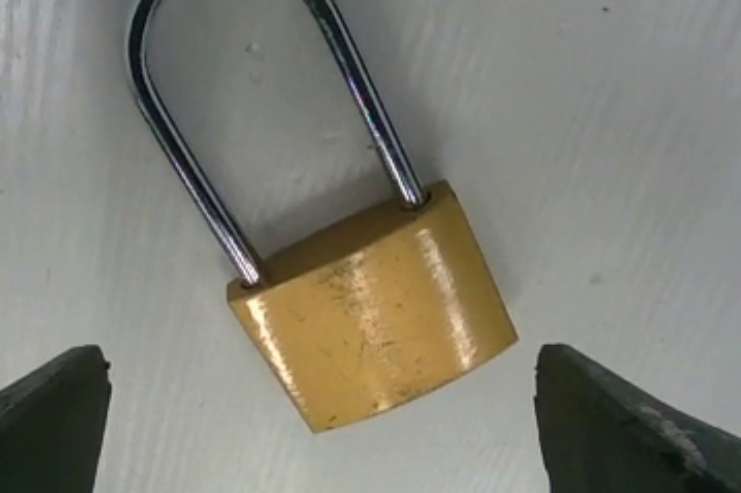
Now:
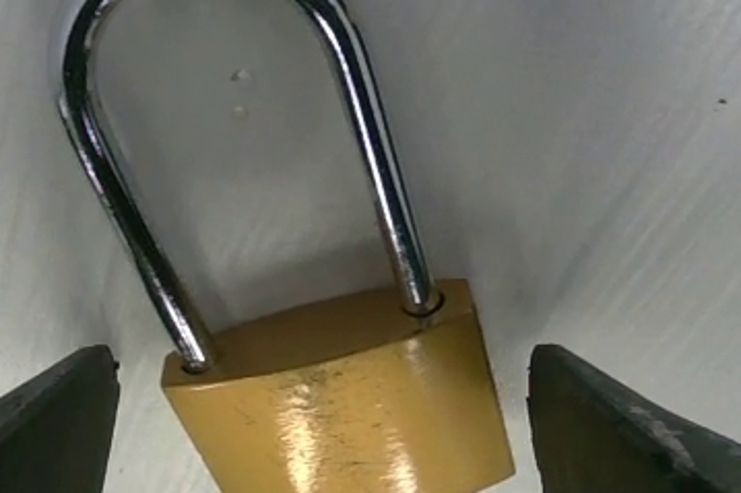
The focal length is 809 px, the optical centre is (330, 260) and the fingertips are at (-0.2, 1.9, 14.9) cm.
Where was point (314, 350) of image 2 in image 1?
[340, 249]
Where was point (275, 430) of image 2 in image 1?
[321, 322]
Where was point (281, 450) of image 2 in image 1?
[328, 341]
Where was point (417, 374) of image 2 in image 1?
[422, 254]
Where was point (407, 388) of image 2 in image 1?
[417, 268]
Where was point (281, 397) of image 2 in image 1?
[321, 291]
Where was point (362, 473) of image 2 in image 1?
[395, 351]
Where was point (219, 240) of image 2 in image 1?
[258, 180]
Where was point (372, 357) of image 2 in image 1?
[385, 245]
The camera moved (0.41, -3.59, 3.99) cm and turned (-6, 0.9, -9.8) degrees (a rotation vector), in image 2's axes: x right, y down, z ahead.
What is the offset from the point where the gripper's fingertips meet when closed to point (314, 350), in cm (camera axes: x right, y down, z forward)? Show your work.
Match in image 1: (340, 249)
Lens distortion: small
Without the rotation = (340, 249) rotated by (6, -0.9, 9.8) degrees = (336, 165)
Parallax in y = 165 − 350 = -185 px
Pixels from centre = 165 − 260 = -95 px
Depth = (focal length × move down − pixels from centre × move ahead) / parallax = (809 × (-3.59) − (-95) × 3.99) / (-185) = (-2904.31 − (-379.05)) / (-185) = -2525.26 / (-185) = 13.7 cm
Right of the camera = (x − centre x) × depth / focal length = (314 − 330) × 13.7 / 809 = -0.3 cm
Down from the camera = (y − centre y) × depth / focal length = (350 − 260) × 13.7 / 809 = 1.5 cm
From the fingertips = (right, down, depth) − fingertips = (-0.3, 1.5, 13.7) − (-0.2, 1.9, 14.9) = (-0.1, -0.4, -1.2) cm
Between the fingers? maybe
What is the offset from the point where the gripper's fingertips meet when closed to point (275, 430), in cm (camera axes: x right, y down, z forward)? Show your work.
Match in image 1: (321, 322)
Lens distortion: small
Without the rotation = (321, 322) rotated by (6, -0.9, 9.8) degrees = (305, 234)
Parallax in y = 234 − 430 = -196 px
Pixels from centre = 234 − 260 = -26 px
Depth = (focal length × move down − pixels from centre × move ahead) / parallax = (809 × (-3.59) − (-26) × 3.99) / (-196) = (-2904.31 − (-103.74)) / (-196) = -2800.57 / (-196) = 14.3 cm
Right of the camera = (x − centre x) × depth / focal length = (275 − 330) × 14.3 / 809 = -1.0 cm
Down from the camera = (y − centre y) × depth / focal length = (430 − 260) × 14.3 / 809 = 3.0 cm
From the fingertips = (right, down, depth) − fingertips = (-1.0, 3.0, 14.3) − (-0.2, 1.9, 14.9) = (-0.8, 1.1, -0.6) cm
Between the fingers? yes
